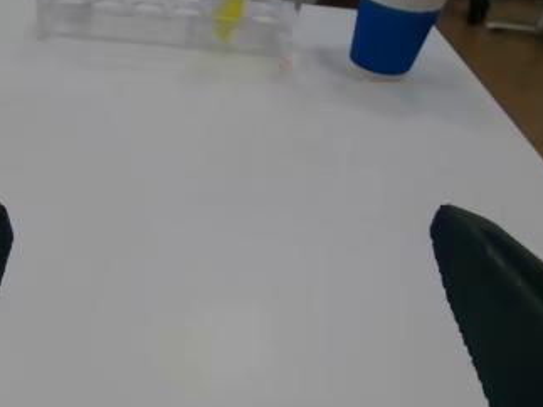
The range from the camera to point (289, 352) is 0.276 m.
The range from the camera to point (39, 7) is 0.481 m.
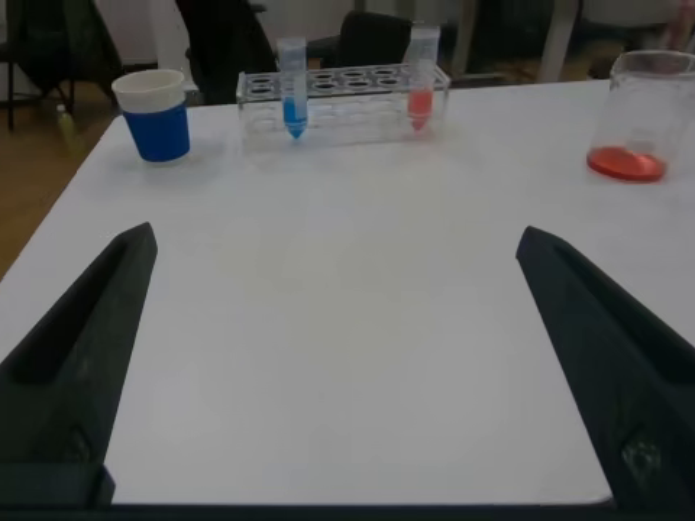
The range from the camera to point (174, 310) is 0.344 m.
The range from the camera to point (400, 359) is 0.315 m.
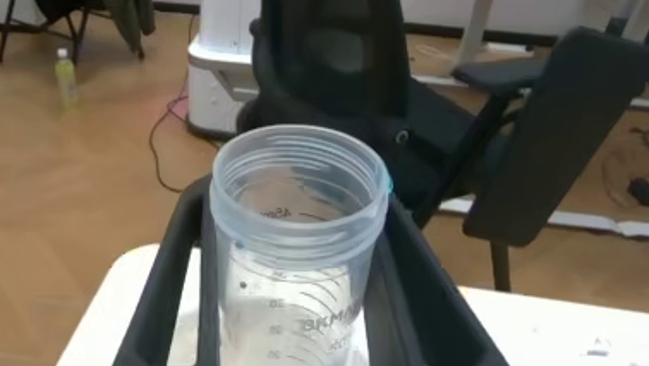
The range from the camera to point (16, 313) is 1.138 m.
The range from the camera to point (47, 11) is 2.337 m.
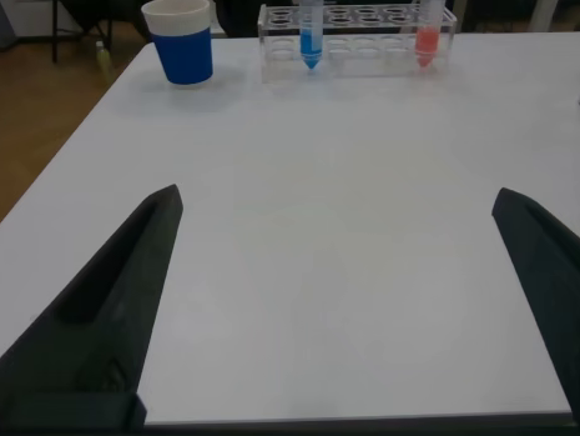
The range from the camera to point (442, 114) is 0.442 m.
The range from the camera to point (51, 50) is 2.683 m.
